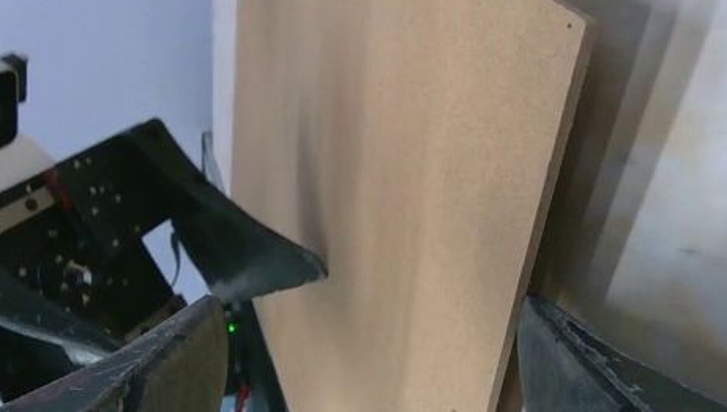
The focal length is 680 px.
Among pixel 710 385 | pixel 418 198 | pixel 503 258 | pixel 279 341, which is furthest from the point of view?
pixel 279 341

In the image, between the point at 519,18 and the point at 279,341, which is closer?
the point at 519,18

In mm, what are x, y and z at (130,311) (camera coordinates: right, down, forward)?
(-112, 51, 331)

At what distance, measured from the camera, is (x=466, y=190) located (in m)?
0.177

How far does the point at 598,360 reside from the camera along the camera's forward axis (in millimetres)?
103

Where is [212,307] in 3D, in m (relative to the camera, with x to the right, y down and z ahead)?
(-0.030, 0.020, 0.137)

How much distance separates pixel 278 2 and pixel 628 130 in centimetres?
29.3

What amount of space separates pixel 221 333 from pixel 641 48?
9.8 cm

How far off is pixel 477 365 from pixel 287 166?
227 mm

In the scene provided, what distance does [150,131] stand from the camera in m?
0.341

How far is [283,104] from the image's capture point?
1.266 ft

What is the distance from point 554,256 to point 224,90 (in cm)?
50.1

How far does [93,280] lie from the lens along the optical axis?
321 millimetres

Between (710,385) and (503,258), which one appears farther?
(503,258)

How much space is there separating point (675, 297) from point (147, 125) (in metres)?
0.285

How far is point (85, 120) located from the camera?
2.353 ft

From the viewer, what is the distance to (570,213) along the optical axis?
140 millimetres

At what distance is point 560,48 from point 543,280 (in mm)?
51

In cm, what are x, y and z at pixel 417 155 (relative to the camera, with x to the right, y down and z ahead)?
(1.6, -1.5, 20.7)

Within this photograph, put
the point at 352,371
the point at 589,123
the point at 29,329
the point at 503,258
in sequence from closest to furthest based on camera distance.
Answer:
the point at 589,123, the point at 503,258, the point at 29,329, the point at 352,371

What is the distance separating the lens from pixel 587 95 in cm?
13.3

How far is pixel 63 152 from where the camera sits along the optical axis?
72.7cm

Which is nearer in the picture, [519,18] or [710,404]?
[710,404]
